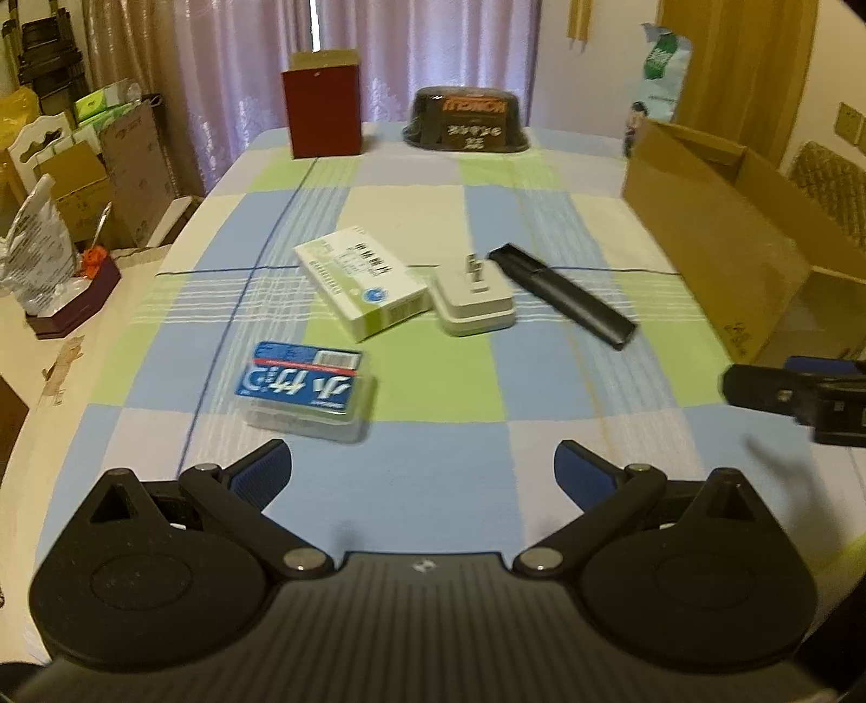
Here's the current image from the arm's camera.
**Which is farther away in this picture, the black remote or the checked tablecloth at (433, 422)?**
the black remote

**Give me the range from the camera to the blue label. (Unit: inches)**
9.3 inches

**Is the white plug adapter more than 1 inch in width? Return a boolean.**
true

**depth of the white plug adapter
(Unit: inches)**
11.9 inches

